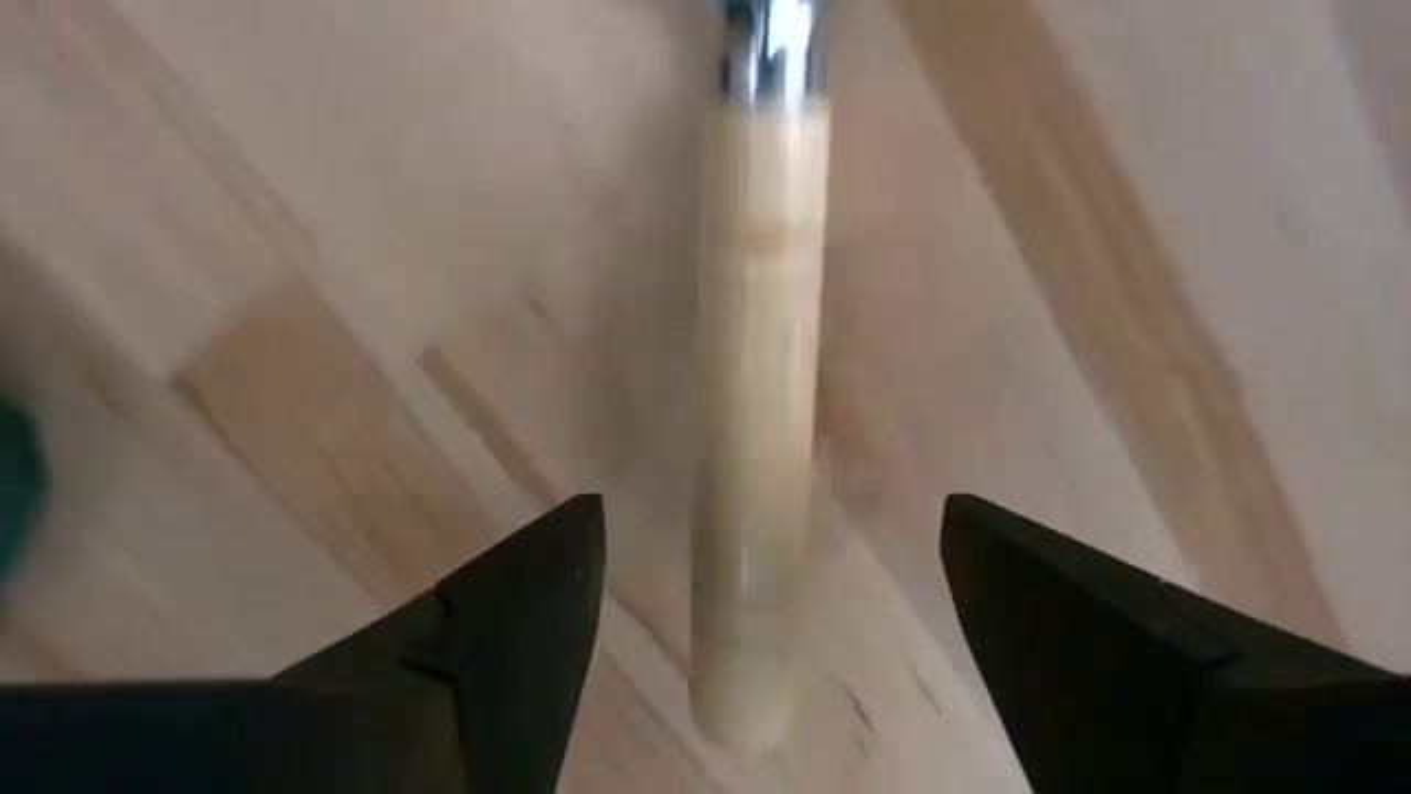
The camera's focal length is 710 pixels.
Distance of the pale wooden handle from the lens?
Roughly 9.1 cm.

3.1 cm of clearance, enough for the pale wooden handle? Yes or no?
Yes.

Tell me how long the pale wooden handle is, end to end.
Roughly 9.1 cm.

